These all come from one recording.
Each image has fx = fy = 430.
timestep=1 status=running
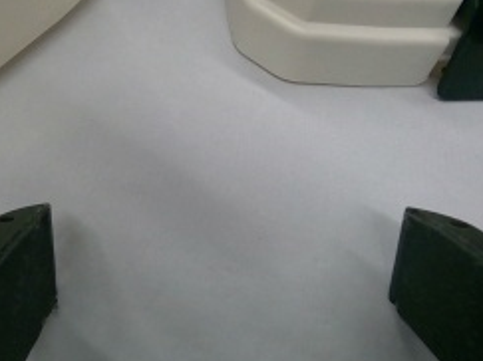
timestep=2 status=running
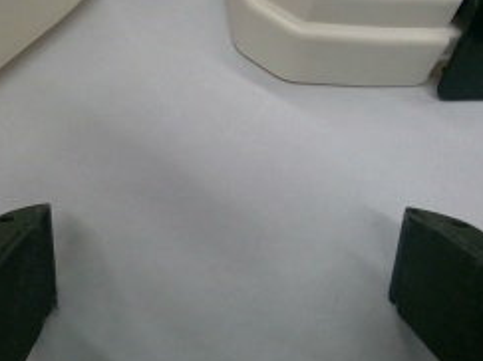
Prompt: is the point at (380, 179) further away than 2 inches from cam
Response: Yes

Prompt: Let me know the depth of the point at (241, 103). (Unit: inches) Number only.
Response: 5.1

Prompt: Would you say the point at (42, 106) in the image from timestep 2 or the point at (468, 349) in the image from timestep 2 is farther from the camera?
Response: point at (42, 106) in the image from timestep 2

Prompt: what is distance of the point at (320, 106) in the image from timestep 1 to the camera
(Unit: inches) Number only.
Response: 5.3

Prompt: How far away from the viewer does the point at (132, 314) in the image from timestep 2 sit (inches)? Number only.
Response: 3.8

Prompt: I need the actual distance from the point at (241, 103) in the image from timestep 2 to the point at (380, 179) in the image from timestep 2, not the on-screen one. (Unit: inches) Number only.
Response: 1.7

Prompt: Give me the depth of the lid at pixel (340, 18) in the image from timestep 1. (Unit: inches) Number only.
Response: 4.8

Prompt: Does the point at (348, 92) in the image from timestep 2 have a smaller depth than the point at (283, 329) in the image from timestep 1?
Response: No

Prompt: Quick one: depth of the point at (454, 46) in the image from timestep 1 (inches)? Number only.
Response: 5.1

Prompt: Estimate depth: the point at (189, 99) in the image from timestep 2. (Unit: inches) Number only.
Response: 5.1

